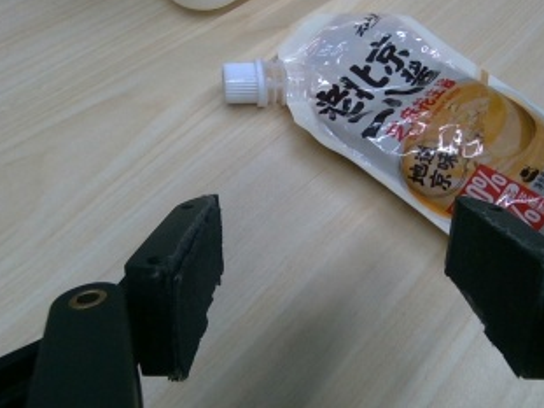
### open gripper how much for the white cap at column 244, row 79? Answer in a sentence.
The white cap at column 244, row 79 has a width of 18 mm.

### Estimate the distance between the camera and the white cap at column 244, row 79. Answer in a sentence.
In camera coordinates, the white cap at column 244, row 79 has a depth of 163 mm.

